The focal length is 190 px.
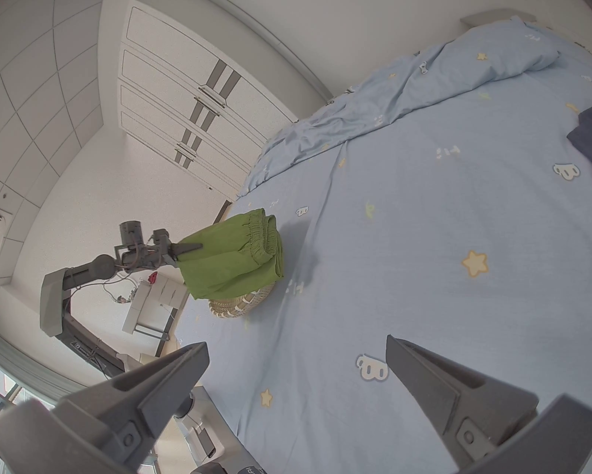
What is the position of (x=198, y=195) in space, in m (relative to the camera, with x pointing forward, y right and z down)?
(3.178, -1.734, -0.755)

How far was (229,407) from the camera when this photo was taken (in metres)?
0.344

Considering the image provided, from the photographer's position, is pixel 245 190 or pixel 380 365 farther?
pixel 245 190

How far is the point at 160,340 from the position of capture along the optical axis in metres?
2.512

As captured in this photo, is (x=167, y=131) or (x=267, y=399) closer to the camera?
(x=267, y=399)

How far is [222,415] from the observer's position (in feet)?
1.114

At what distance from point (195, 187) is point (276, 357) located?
137.52 inches

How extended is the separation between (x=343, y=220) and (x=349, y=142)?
335 millimetres

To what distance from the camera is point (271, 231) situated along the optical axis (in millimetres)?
460

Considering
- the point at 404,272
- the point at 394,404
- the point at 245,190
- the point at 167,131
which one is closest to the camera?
the point at 394,404

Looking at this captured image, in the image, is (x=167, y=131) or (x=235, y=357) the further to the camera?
(x=167, y=131)

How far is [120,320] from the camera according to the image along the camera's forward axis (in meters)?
2.076

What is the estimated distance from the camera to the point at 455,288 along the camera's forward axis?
201 millimetres

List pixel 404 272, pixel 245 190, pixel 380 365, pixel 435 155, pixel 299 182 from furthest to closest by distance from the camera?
pixel 245 190 → pixel 299 182 → pixel 435 155 → pixel 404 272 → pixel 380 365

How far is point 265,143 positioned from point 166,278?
8.715ft

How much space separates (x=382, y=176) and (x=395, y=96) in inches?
11.83

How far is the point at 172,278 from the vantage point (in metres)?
2.743

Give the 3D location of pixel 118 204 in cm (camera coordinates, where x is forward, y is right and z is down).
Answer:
(235.2, -280.7, -57.0)

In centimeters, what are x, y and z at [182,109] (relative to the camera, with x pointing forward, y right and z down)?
(128.8, -93.3, -107.3)

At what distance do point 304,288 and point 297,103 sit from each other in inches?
51.04

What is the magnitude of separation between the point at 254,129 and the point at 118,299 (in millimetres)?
3097

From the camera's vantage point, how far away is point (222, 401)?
1.209ft

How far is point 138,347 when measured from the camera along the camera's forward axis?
2.237 metres
